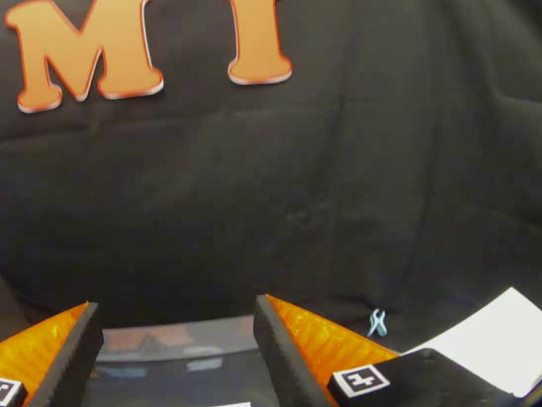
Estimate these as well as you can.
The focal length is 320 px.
camera-to-spot at [418, 163] distance:
38 inches
the spot at [418, 163]–the spot at [395, 197] distance:
6 inches
nearest to cam (the spot at [163, 132]|the spot at [393, 323]):
the spot at [163, 132]
Euclidean distance the spot at [163, 132] to the spot at [393, 323]:
51 inches
